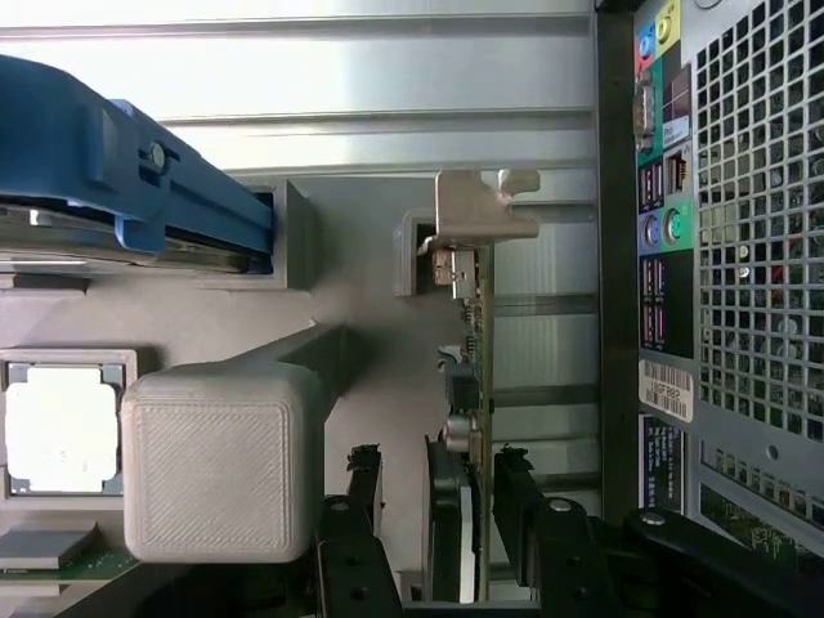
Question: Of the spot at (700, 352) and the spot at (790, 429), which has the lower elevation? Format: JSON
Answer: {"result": "spot at (700, 352)"}

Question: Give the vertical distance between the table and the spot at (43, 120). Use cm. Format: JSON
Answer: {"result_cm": 15.2}

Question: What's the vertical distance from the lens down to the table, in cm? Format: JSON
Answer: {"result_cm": 21.5}

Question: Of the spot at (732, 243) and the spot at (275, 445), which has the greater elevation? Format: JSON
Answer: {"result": "spot at (275, 445)"}

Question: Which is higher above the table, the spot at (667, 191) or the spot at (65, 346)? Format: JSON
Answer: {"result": "spot at (667, 191)"}

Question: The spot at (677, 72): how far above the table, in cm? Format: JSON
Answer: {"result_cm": 4.8}

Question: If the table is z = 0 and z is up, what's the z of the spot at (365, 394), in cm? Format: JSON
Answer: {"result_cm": 0.0}

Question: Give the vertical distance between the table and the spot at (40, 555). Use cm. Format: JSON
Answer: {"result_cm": 1.9}

